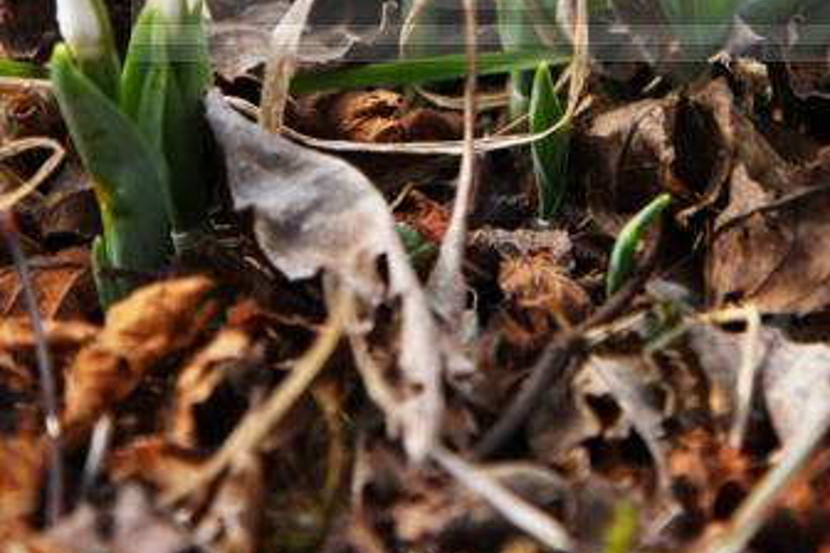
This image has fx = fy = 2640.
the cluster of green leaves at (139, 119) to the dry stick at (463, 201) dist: 38 mm
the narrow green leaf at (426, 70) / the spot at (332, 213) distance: 28 mm
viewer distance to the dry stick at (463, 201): 300 mm
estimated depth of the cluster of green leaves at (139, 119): 298 mm
